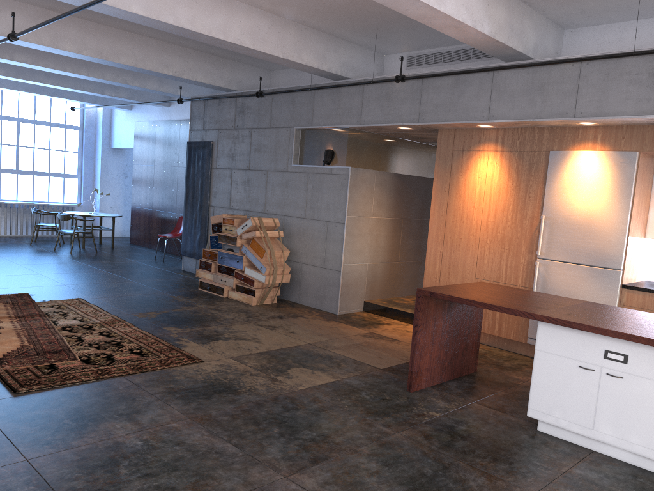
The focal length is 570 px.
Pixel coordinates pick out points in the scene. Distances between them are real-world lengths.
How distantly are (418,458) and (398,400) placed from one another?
110cm

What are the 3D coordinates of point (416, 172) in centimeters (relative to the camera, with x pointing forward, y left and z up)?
(946, -109, 143)

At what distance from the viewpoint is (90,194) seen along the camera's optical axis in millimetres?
15880

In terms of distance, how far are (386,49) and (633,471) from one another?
263 inches

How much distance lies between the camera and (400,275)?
30.3 feet

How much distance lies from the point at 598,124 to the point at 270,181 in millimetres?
5116

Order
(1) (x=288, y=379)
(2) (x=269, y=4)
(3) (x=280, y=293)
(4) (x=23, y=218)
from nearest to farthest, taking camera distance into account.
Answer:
(1) (x=288, y=379), (2) (x=269, y=4), (3) (x=280, y=293), (4) (x=23, y=218)

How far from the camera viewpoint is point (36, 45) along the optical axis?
26.2 ft

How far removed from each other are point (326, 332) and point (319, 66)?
12.2 ft

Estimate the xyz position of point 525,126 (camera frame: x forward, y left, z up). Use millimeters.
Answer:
(6682, -2057, 1546)

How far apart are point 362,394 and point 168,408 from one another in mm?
1643

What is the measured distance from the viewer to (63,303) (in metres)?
7.43

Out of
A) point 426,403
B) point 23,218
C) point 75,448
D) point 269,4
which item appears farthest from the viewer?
point 23,218

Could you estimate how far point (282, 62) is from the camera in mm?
7740

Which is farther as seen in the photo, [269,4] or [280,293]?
[280,293]

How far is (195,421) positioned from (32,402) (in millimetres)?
1262

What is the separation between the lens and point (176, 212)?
1329 centimetres

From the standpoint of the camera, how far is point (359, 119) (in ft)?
25.9

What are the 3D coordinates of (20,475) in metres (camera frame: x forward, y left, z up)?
(3.23, 1.89, -1.24)

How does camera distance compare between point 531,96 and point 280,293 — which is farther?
point 280,293

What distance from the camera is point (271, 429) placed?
163 inches

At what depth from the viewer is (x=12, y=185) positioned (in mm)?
14550

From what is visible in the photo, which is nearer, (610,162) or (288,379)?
(288,379)
